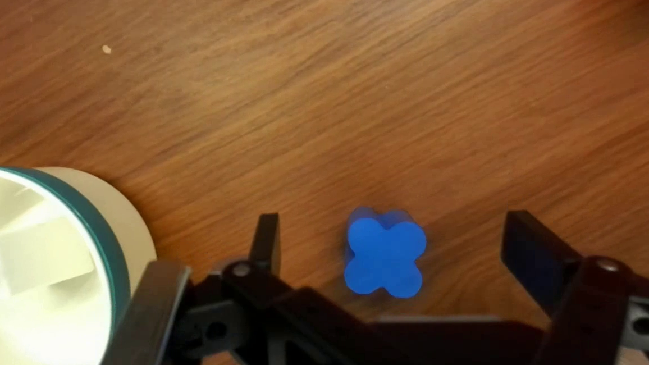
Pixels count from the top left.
Prompt: Find the table. Give the pixel, then the depth in cm. Answer in JSON.
Response: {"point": [274, 109], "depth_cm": 23.7}

Prompt: So how far away from us is pixel (413, 25) in this picture? Use cm. Answer in JSON.
Response: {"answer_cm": 22.8}

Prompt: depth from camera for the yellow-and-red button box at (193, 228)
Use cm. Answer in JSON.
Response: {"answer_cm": null}

